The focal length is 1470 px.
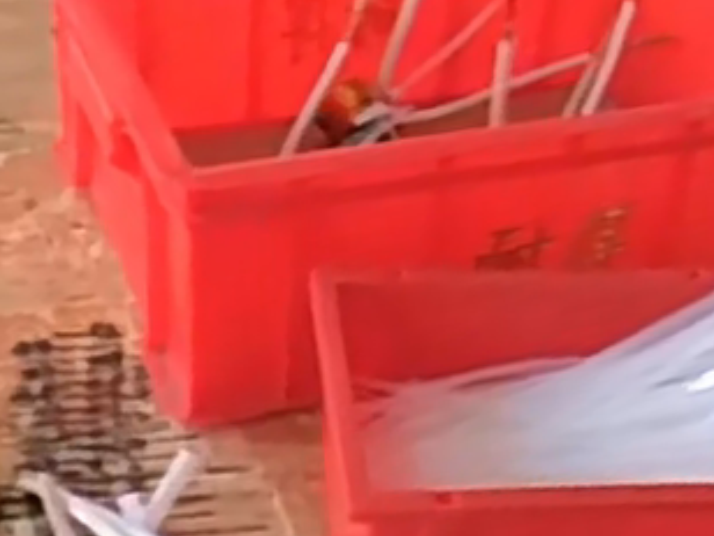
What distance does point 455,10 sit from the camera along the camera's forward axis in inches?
39.34

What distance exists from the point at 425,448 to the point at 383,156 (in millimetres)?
140

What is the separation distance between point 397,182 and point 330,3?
305mm

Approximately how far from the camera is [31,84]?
3.359 ft

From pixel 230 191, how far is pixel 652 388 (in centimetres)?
20.2

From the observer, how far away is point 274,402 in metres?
0.713

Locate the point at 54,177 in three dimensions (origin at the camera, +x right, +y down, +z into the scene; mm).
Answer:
(-189, -56, 913)

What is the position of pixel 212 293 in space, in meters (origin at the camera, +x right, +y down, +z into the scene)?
(-0.067, 0.012, 0.682)

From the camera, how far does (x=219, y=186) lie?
64.8cm

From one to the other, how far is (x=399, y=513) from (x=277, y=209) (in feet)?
0.617

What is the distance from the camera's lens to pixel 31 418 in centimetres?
72.0

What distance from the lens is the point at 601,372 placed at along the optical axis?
639 millimetres

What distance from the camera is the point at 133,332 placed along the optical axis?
78.7 centimetres

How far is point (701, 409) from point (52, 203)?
44.2cm

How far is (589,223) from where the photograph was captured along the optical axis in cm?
77.0

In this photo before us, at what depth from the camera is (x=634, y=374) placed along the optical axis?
632mm

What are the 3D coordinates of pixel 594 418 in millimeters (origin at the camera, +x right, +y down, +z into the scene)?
(101, 64, 625)
